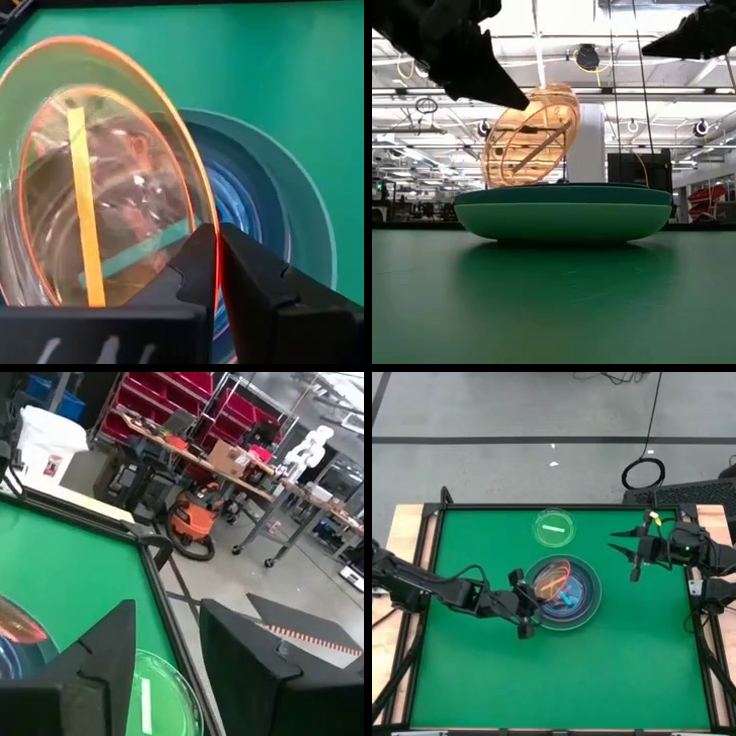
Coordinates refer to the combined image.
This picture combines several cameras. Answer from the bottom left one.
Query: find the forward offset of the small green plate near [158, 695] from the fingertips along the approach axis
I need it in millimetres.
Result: About 252 millimetres along the axis.
